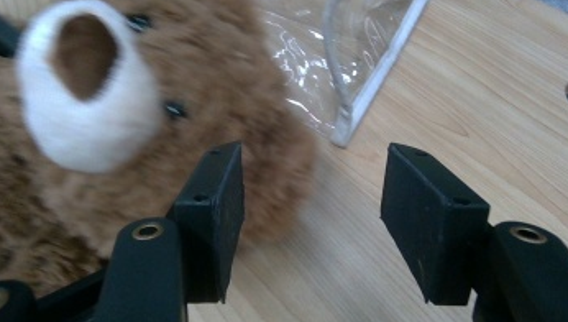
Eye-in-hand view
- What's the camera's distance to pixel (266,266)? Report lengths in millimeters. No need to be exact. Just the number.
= 187
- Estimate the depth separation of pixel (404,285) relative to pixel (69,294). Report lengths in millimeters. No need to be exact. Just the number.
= 119
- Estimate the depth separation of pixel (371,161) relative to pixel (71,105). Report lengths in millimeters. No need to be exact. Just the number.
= 93
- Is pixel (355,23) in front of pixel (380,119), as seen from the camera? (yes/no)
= no
